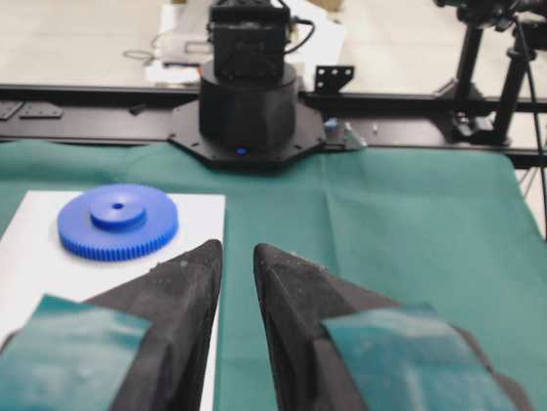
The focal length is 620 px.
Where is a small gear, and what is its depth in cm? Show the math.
Position in the image: (119, 222)
Edges: (58, 223), (177, 223)
Apparent size = 177 − 58 = 119 px
Real size ≈ 13.3 cm
Distance = focal length × real size / apparent size = 620 × 13.3 / 119 = 69.3 cm
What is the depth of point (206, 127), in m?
0.885
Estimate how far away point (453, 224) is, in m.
0.749
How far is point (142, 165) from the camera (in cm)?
83.7
